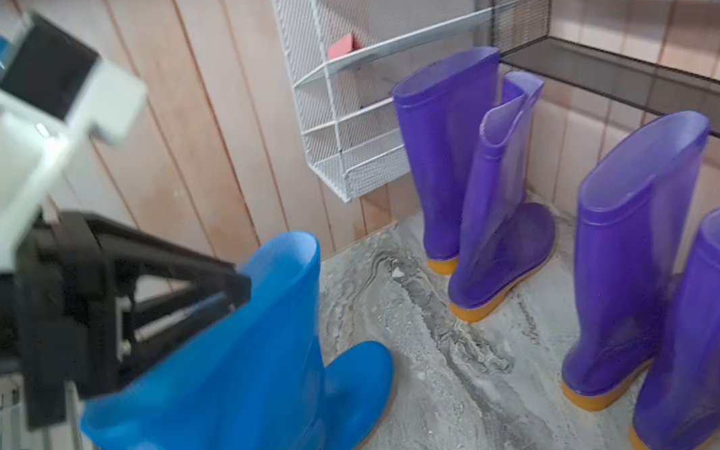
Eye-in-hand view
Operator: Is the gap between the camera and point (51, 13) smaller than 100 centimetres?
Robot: Yep
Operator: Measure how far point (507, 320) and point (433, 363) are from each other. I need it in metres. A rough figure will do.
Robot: That's roughly 0.12 metres.
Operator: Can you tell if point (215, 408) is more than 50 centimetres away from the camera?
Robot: Nope
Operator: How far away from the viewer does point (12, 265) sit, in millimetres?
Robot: About 198 millimetres.
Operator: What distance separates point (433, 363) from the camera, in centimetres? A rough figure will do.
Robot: Looks like 56 centimetres.
